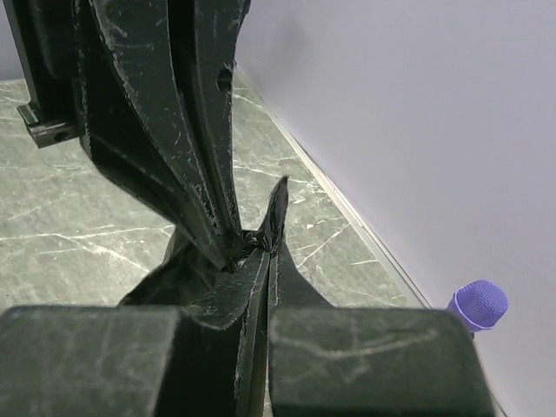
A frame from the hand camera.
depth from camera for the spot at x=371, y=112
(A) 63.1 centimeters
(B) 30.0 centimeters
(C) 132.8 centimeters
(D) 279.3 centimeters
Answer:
(A)
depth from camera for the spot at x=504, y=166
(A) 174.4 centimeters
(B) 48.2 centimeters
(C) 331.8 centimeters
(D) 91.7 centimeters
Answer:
(B)
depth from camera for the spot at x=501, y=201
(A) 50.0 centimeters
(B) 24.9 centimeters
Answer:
(A)
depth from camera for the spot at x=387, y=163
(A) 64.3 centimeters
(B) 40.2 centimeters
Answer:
(A)
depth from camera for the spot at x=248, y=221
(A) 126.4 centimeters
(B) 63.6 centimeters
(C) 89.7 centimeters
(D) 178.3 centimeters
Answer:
(B)
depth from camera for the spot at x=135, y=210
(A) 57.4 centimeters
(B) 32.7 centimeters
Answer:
(A)
